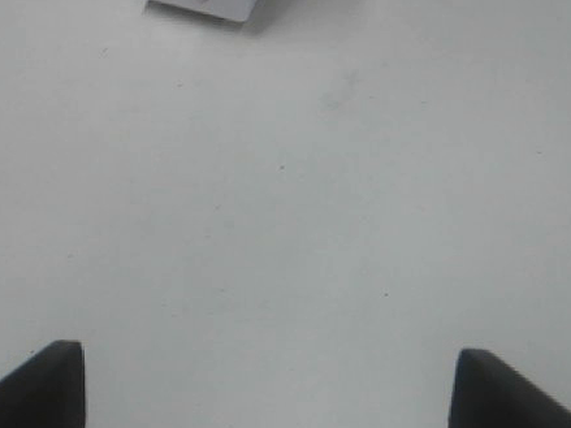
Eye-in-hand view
**How much distance separates the camera from point (x=132, y=316), in inches?**
14.5

**Please determine how far apart point (x=438, y=301) and point (x=523, y=59) are. In inches, please.**
9.0

**Length of the straight line joining point (x=132, y=316) and point (x=250, y=103), in inches?**
7.0

**Say how far point (x=275, y=267) is from point (x=241, y=420). In inches, please.**
3.7

